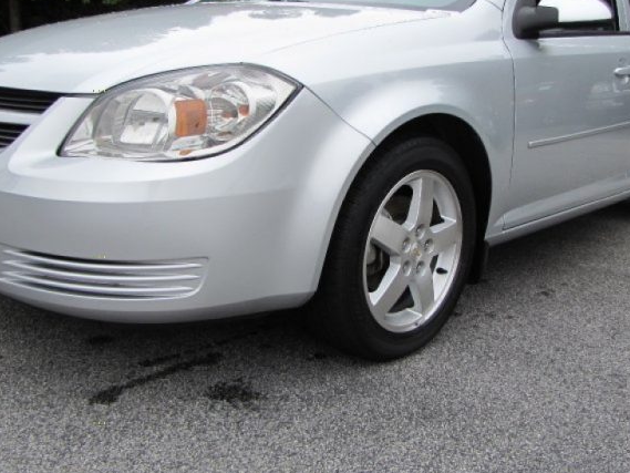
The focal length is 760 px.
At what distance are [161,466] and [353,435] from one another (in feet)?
1.71

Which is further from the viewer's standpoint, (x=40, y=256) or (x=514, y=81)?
(x=514, y=81)

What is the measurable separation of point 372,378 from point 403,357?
187mm

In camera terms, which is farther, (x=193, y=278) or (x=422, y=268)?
(x=422, y=268)

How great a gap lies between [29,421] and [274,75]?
115 centimetres

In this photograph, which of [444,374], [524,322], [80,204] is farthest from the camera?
[524,322]

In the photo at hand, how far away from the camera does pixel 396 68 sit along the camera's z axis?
2372 millimetres

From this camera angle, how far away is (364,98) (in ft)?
7.40

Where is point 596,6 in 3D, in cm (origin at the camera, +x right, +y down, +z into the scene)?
(106, -87, 284)

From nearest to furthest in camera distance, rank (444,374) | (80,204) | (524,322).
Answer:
(80,204) < (444,374) < (524,322)

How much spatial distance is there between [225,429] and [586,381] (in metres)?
1.18

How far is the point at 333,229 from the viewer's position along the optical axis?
2256 millimetres

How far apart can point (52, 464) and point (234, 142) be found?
36.4 inches

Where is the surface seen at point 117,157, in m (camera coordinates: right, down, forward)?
(-0.52, -0.21, 2.00)

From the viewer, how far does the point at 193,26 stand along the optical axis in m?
2.49

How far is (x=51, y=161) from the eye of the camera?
6.63 ft

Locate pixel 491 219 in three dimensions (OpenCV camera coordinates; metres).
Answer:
(0.66, -0.06, 2.84)

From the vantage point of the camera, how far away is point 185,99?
2.03m

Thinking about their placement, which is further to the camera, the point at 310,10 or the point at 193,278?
the point at 310,10

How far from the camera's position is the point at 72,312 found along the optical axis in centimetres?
209

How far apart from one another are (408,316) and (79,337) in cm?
111

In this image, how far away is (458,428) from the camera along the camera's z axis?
85.1 inches

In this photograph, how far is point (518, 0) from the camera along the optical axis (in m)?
2.89
